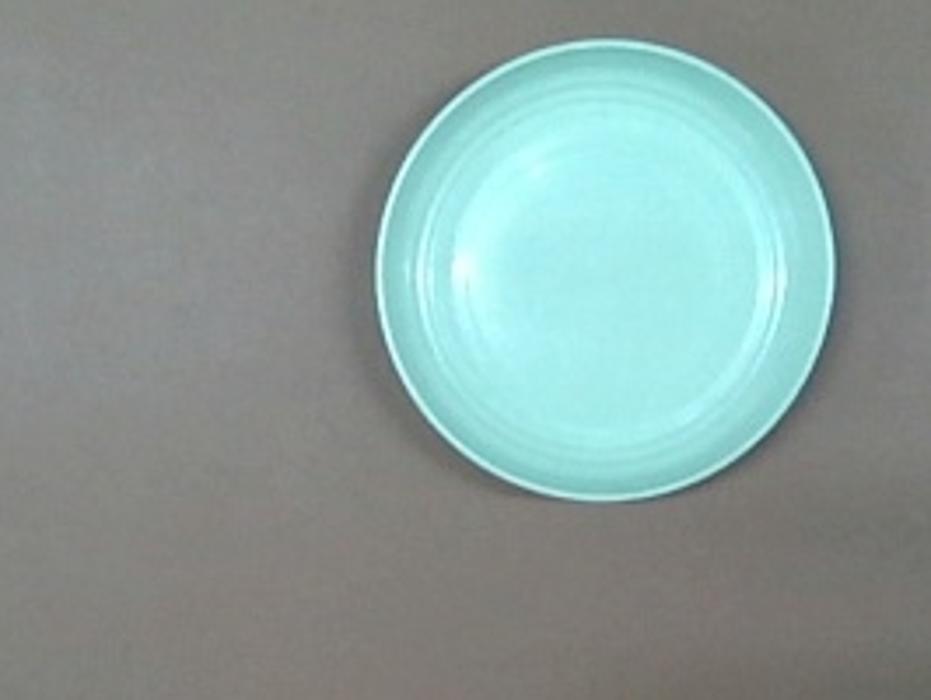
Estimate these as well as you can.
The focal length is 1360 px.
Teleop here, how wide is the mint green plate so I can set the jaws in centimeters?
20.0 cm
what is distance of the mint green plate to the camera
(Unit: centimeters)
61.2 cm
